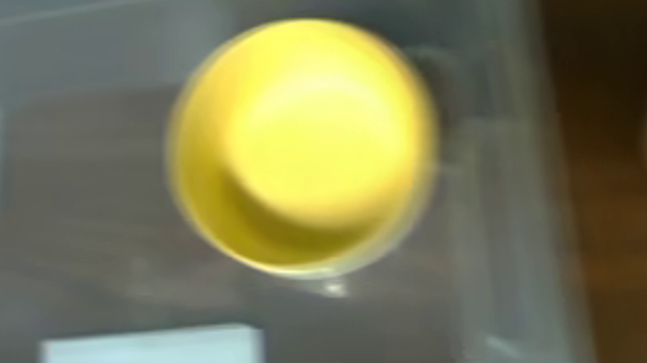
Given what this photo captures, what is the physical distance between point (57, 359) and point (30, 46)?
17.1 cm

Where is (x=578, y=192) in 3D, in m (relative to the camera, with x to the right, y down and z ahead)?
(0.127, 0.005, 0.378)

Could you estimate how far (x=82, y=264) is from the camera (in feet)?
1.327

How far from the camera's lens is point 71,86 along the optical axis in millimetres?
419

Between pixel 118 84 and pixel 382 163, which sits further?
pixel 118 84

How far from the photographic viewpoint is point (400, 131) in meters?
0.339

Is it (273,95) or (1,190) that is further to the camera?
(1,190)

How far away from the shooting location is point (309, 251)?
341 millimetres

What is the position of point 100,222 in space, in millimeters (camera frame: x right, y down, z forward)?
(-127, 23, 409)

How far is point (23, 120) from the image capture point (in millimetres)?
434

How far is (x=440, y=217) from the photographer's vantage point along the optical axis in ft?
1.256

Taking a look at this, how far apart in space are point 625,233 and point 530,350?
0.148 m

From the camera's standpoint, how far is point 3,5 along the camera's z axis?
1.088 feet

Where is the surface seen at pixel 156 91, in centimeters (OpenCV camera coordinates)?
(-9.8, -5.3, 42.1)

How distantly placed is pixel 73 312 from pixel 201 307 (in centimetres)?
7.6

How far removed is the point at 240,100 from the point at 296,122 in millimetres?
30

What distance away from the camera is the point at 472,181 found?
386 millimetres

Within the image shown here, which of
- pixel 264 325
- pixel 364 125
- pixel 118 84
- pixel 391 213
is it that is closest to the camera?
pixel 391 213

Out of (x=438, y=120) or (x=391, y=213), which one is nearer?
(x=391, y=213)

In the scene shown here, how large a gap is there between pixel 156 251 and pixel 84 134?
0.086 meters

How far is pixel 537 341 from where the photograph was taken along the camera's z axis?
9.65 inches

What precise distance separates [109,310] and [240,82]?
5.80 inches

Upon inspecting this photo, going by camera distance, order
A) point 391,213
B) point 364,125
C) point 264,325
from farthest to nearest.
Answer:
point 264,325 > point 364,125 > point 391,213
